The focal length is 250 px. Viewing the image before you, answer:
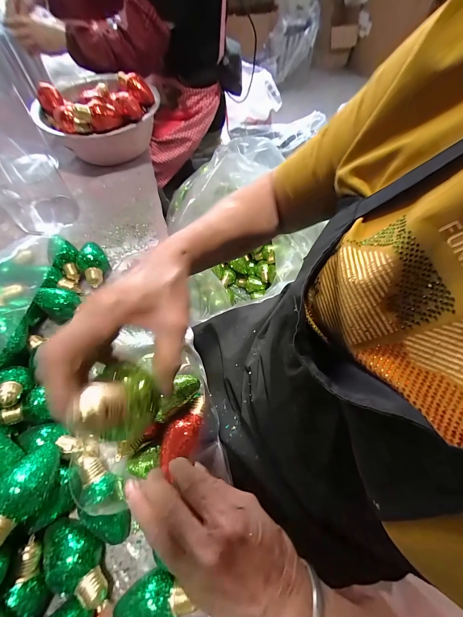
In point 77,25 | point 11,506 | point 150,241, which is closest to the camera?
point 11,506

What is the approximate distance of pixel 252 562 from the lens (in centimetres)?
16.0

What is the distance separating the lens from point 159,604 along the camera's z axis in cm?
25.1

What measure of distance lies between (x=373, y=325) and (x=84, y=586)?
38.1cm

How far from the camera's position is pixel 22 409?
33.8cm

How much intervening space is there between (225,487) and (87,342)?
16.6cm

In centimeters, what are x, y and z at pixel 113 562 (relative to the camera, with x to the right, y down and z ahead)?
(-14.2, 30.6, 30.6)

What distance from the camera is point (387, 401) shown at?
0.133 meters

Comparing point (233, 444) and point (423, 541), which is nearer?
point (423, 541)

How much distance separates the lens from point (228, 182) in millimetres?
668

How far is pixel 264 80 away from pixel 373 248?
182.6 cm

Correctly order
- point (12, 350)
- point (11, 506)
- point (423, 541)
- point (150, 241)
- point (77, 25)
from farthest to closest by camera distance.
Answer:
point (77, 25) > point (150, 241) > point (12, 350) > point (11, 506) > point (423, 541)

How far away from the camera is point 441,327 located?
0.439 feet

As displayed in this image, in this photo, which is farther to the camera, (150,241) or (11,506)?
(150,241)

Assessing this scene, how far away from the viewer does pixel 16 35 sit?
693mm

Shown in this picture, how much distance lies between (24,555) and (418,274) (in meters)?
0.445

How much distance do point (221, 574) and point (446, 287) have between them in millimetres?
209

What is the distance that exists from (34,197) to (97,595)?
2.416 feet

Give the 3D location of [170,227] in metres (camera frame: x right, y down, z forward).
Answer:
(-0.151, -0.200, 0.627)

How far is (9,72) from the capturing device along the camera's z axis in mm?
746

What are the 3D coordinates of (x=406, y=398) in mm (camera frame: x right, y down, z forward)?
(93, 48, 135)

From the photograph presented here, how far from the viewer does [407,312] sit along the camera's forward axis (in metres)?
0.145

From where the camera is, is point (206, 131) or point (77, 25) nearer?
point (77, 25)
